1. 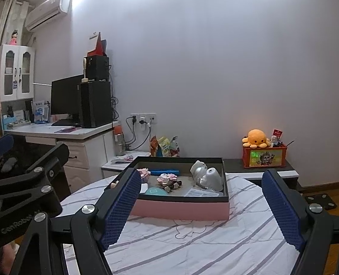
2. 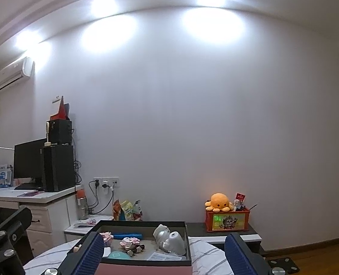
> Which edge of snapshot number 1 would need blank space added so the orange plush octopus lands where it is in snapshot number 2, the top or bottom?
top
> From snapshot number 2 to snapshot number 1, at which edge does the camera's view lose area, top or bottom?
top
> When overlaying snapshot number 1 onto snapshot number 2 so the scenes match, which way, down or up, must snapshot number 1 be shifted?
down
